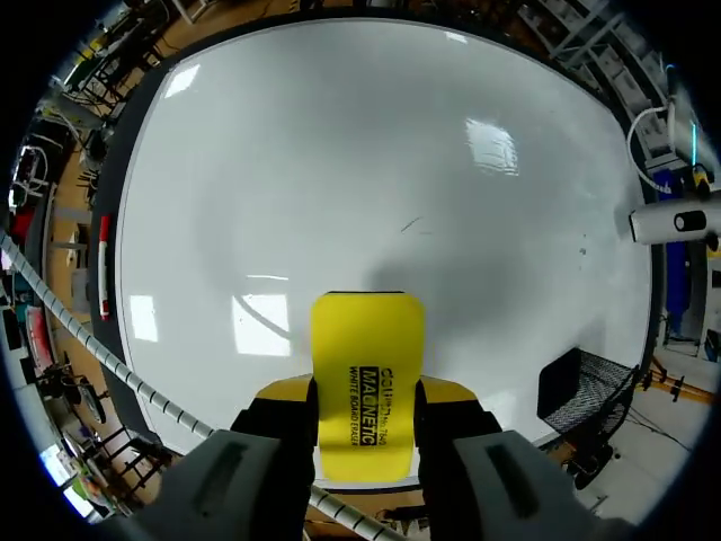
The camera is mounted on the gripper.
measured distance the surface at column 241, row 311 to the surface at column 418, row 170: 19 cm.
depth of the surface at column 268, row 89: 17 cm.
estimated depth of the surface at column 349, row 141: 18 cm.
